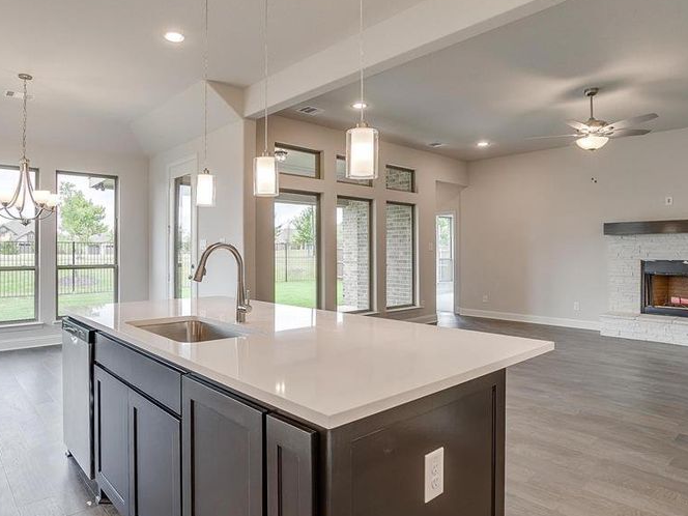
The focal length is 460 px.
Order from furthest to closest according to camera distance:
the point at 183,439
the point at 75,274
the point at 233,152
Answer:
the point at 75,274
the point at 233,152
the point at 183,439

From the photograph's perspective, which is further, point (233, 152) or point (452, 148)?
point (452, 148)

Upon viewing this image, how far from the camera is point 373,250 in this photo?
6.78m

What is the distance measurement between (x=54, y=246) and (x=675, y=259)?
827 cm

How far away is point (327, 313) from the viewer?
2511mm

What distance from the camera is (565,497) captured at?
7.84ft

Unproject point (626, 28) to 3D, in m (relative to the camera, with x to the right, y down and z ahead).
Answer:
(2.10, -1.72, 3.66)

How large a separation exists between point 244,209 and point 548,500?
3.59 metres

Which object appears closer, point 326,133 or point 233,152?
point 233,152

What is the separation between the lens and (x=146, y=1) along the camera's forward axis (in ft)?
9.57

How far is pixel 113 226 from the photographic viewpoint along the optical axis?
6273mm

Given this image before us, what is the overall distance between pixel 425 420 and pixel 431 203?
22.3 ft

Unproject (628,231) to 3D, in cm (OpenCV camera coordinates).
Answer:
(394, -37, 678)

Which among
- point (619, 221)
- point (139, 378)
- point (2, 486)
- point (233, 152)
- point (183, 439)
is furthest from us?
point (619, 221)

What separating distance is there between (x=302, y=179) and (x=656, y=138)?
502 centimetres

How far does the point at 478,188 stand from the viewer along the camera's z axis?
28.7 feet

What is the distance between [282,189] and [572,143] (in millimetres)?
4603

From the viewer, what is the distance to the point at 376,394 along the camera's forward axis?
3.60 feet

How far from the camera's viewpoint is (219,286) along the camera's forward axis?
502cm

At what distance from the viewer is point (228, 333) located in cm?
216

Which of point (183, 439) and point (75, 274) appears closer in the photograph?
point (183, 439)

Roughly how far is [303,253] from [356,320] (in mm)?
3839

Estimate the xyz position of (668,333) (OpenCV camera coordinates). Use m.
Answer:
(4.26, 1.00, 6.45)
